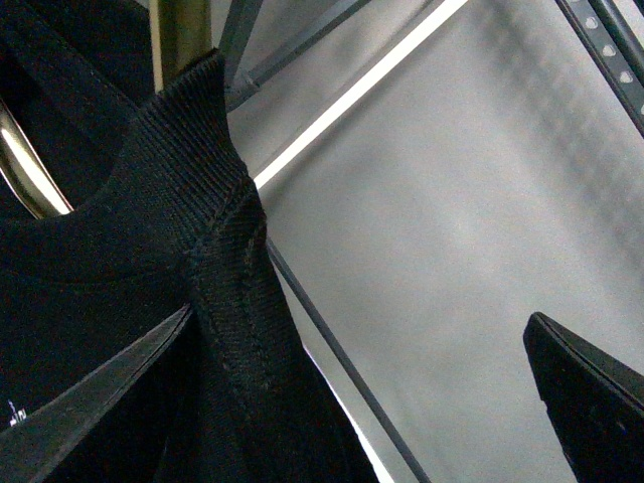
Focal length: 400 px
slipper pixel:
not found
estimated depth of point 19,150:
13.4 cm
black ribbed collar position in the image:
212,231
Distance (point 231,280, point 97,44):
8.4 cm
